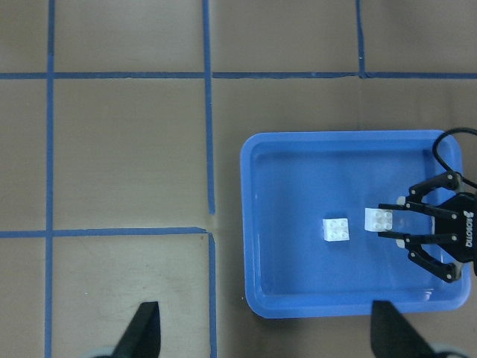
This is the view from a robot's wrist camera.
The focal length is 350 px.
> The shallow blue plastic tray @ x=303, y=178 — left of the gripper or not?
Nope
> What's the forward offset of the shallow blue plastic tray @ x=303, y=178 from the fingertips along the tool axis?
Approx. 38.0 centimeters
